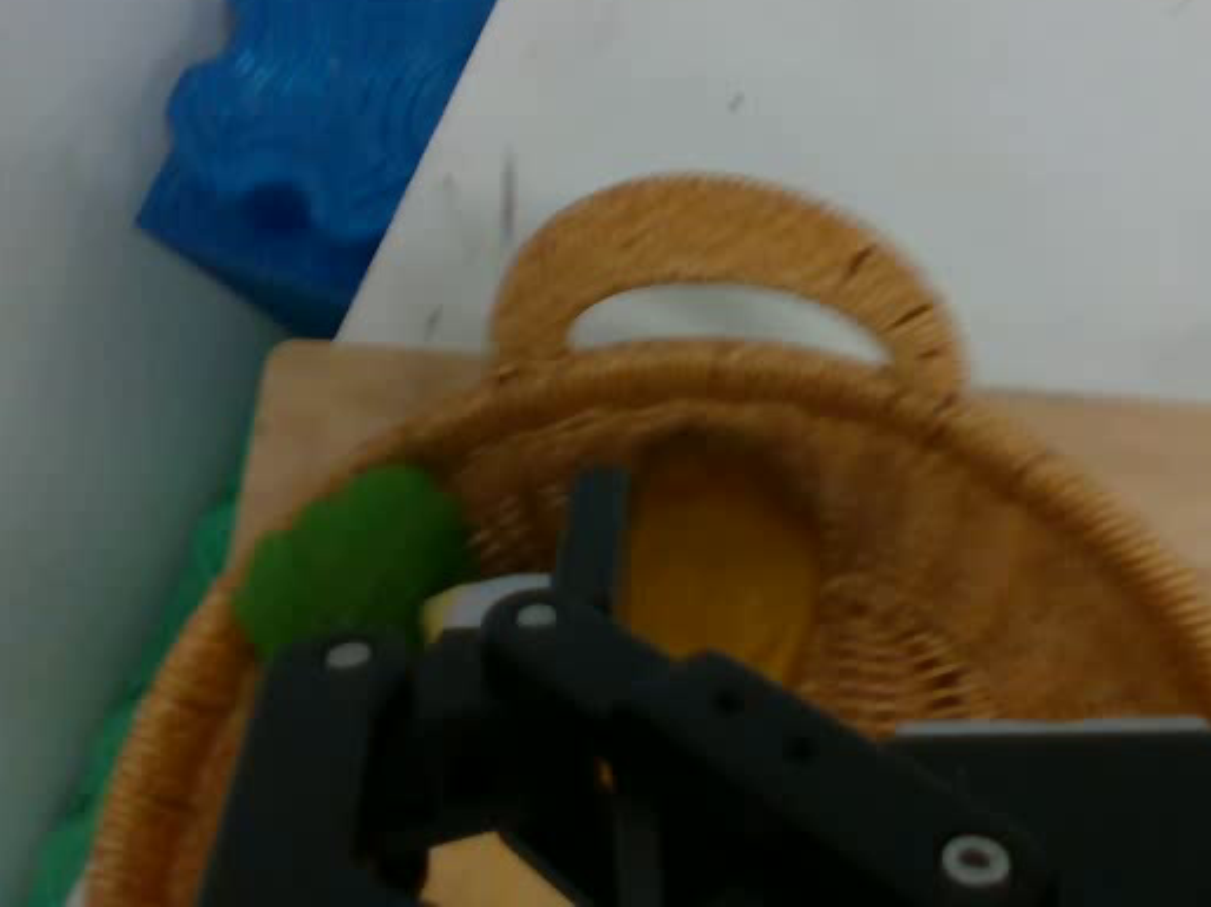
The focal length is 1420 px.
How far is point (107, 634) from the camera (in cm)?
62.7
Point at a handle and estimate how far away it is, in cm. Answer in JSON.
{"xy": [656, 229], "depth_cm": 29.6}
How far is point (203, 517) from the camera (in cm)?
66.1
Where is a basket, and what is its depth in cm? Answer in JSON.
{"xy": [993, 590], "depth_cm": 35.6}
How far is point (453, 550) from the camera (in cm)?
33.3
